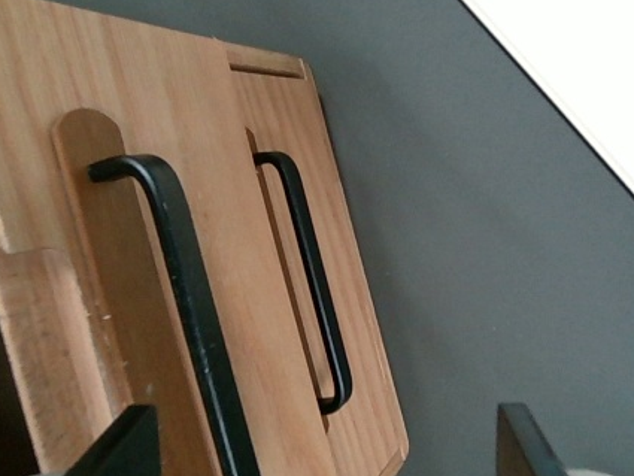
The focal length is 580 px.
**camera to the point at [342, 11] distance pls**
About 44.8 centimeters

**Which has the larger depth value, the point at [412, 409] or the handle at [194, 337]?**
The point at [412, 409]

